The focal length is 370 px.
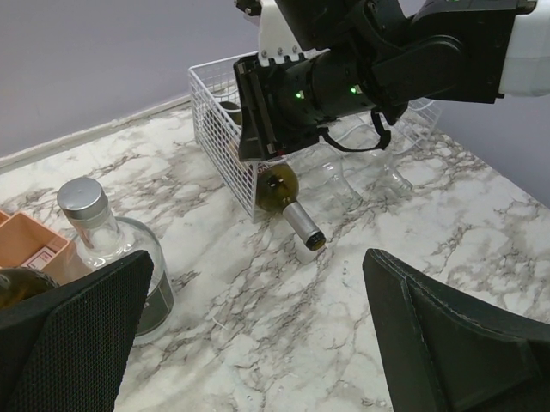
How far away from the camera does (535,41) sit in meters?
0.205

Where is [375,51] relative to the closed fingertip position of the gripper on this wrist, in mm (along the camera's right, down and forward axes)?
(78, -129, 113)

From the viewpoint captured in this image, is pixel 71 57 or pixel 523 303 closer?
pixel 523 303

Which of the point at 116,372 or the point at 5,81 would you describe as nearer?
the point at 116,372

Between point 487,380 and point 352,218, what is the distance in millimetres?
529

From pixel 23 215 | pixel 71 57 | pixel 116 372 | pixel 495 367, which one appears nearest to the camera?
pixel 495 367

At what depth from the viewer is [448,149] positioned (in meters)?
0.710

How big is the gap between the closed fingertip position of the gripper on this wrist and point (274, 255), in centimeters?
38.8

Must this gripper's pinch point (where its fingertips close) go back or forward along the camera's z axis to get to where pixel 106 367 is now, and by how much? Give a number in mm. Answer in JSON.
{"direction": "back", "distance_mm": 41}

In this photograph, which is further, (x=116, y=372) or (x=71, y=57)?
(x=71, y=57)

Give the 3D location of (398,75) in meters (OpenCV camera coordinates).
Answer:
(0.081, -0.086, 0.246)

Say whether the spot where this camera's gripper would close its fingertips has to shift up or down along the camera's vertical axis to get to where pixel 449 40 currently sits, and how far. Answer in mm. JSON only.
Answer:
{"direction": "up", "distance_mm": 119}

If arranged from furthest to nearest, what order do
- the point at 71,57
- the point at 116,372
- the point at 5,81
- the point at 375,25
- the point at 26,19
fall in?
the point at 71,57, the point at 5,81, the point at 26,19, the point at 375,25, the point at 116,372

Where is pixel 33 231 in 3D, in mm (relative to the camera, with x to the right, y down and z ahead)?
(-302, 32, 462)

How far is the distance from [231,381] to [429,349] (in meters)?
0.384

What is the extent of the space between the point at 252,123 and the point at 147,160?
305 millimetres

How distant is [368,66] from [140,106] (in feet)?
1.806

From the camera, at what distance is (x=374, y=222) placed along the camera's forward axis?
58.5 cm

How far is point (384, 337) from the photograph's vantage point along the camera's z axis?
125 mm

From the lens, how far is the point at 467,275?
1.771 feet

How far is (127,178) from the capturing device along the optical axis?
0.597m

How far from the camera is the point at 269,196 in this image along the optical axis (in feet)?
1.746

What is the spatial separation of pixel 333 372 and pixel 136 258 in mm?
376

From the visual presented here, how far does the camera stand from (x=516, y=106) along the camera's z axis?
0.651m

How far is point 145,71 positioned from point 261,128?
0.409 metres

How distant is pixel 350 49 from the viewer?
27.3cm

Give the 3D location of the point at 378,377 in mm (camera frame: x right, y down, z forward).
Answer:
(124, 206, 441)
